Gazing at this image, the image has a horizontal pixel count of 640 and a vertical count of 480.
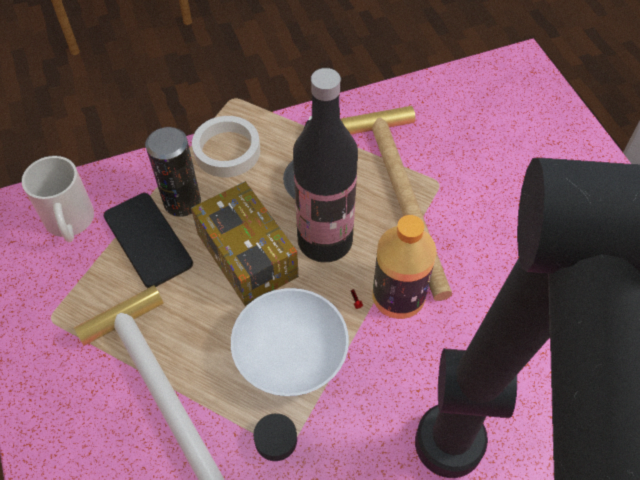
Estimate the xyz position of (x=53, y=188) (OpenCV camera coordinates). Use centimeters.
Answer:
(-36.9, -7.1, 103.3)

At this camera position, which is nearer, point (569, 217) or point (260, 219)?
point (569, 217)

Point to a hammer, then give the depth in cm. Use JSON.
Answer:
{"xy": [152, 374], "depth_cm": 88.4}

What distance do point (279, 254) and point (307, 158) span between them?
147 millimetres

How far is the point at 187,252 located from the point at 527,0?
1.975m

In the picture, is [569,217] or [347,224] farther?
[347,224]

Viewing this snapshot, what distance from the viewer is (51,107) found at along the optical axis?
2.289m

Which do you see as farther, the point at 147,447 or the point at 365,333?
the point at 365,333

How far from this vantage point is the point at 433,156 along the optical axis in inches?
43.25

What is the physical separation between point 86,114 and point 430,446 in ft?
5.834

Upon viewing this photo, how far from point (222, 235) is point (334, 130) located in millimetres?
223

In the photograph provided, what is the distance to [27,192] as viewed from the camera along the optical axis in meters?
0.955

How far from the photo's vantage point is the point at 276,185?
107.0 centimetres

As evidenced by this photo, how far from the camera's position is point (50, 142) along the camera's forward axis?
7.256 feet

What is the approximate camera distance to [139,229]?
101.9 centimetres

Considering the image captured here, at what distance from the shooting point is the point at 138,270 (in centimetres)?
98.3

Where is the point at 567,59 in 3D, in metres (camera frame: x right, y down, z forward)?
(0.796, -0.580, 2.395)

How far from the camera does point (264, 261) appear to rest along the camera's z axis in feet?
3.030

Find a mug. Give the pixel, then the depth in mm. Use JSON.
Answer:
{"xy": [63, 205], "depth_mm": 969}
